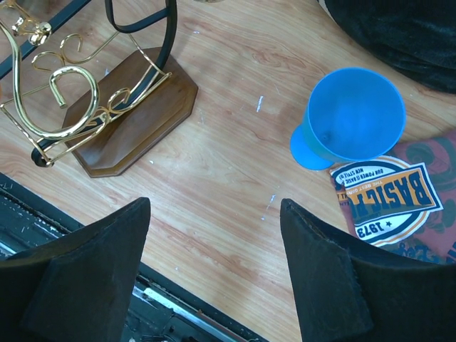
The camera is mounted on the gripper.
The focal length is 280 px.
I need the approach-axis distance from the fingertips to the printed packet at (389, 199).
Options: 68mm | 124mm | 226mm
124mm
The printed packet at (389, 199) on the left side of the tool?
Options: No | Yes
No
